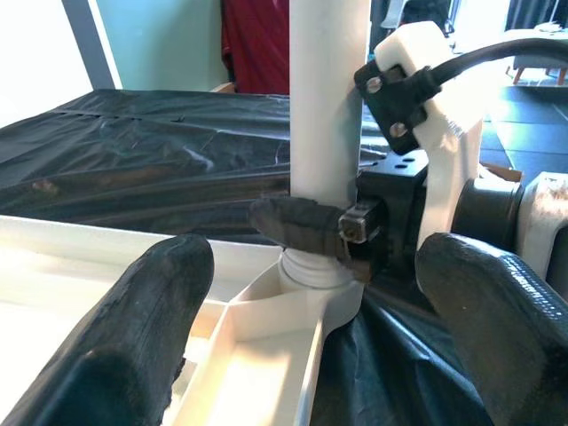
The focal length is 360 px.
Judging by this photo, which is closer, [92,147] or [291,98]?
[291,98]

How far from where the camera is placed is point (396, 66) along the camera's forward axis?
132mm

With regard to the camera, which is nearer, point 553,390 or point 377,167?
point 553,390

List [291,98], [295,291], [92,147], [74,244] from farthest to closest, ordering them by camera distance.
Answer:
[92,147] > [74,244] > [295,291] > [291,98]

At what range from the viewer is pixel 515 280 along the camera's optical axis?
68 mm

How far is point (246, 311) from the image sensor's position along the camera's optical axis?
18.6 cm

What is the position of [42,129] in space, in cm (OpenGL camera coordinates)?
(-36.4, 12.5, -52.5)

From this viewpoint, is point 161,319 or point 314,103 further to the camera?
point 314,103

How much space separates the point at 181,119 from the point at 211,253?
17.93 inches

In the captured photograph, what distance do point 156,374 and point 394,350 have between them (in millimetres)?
161

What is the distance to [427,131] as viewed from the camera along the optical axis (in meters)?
0.132

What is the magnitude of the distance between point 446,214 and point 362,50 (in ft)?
0.236

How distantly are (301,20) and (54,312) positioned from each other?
21.2 centimetres

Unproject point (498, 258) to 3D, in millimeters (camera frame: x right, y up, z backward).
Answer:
(43, -9, -73)

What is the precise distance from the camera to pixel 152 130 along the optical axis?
18.85 inches

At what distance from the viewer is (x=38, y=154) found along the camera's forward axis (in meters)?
0.442

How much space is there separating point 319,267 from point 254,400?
70mm

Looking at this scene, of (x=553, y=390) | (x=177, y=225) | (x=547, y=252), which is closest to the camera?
(x=553, y=390)

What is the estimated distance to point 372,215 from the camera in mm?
147

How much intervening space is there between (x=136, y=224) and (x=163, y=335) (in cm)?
24.2

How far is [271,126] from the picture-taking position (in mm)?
474

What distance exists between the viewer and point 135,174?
1.198 ft

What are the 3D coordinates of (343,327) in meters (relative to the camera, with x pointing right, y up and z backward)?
(0.032, -0.067, -0.212)
